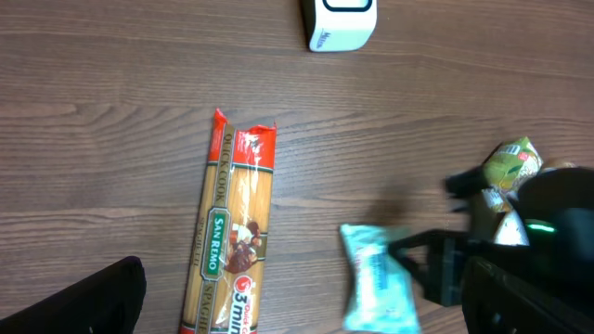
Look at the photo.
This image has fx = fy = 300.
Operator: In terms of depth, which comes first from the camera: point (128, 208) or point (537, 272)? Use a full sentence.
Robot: Of point (128, 208) and point (537, 272), the shallower in depth is point (537, 272).
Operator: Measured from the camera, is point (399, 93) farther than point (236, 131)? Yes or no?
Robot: yes
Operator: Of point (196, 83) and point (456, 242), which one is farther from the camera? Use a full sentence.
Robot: Measured from the camera, the farther of point (456, 242) and point (196, 83) is point (196, 83).
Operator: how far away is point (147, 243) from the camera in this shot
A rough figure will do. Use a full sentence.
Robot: The camera's distance to point (147, 243) comes out to 349 mm.
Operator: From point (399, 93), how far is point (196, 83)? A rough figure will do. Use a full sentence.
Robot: Point (399, 93) and point (196, 83) sit about 302 mm from each other.
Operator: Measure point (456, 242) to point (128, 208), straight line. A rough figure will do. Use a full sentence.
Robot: distance from point (456, 242) to point (128, 208) is roughly 355 mm
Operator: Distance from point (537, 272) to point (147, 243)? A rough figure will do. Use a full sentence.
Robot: A straight line from point (147, 243) to point (537, 272) would be 377 mm long.
